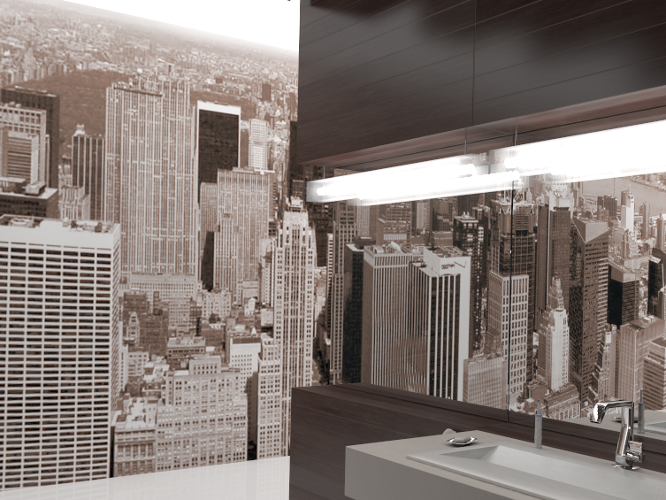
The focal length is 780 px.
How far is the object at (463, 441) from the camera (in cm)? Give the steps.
Endpoints: (447, 442), (476, 440)
Real span ≈ 7.8 cm
Span in the image = √((476 - 447)² + (442 - 440)²) = 29 px
Depth = focal length · real span / span in the image = 780 · 7.8 / 29 = 209.8 cm
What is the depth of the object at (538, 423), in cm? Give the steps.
Endpoints: (538, 399), (538, 448)
Real span ≈ 13.3 cm
Span in the image = 448 - 399 = 49 px
Depth = focal length · real span / span in the image = 780 · 13.3 / 49 = 211.7 cm
